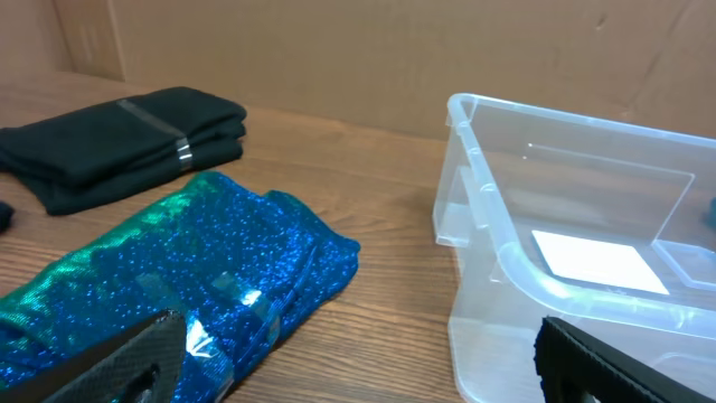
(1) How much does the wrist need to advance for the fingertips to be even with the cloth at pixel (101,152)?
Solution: 0.264 metres
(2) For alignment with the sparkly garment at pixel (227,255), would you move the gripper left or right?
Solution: left
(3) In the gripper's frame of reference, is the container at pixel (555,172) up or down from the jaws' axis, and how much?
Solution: down: 0.078 metres
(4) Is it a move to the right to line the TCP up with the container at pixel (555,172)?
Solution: yes
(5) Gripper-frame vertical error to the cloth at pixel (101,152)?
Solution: down: 0.038 metres
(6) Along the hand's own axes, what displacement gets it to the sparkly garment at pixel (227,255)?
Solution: left: 0.089 metres / down: 0.067 metres / forward: 0.132 metres
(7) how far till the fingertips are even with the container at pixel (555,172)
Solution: 0.312 metres
